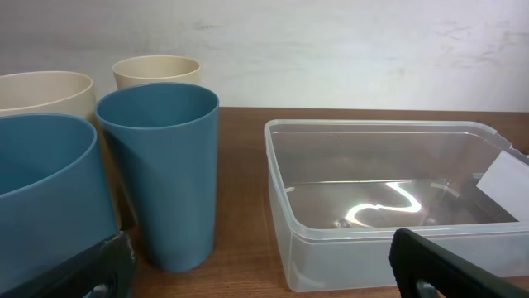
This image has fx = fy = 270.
> The blue cup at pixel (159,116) narrower than 0.04 metres? Yes or no?
No.
> Which is it in the photo: is the blue cup to the left or to the right of the container at pixel (372,177)?
Left.
> Moving the container at pixel (372,177) so it sits at the blue cup: farther from the camera, or closer to the camera?
Closer.
> Ignoring horizontal offset, is the blue cup down or up from the container at pixel (372,177) in the frame?
Up.
